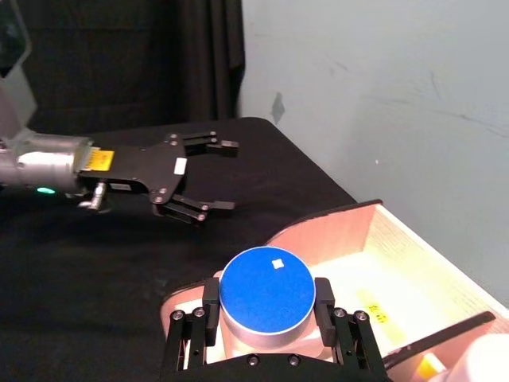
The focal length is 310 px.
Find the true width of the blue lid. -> 4.4 centimeters
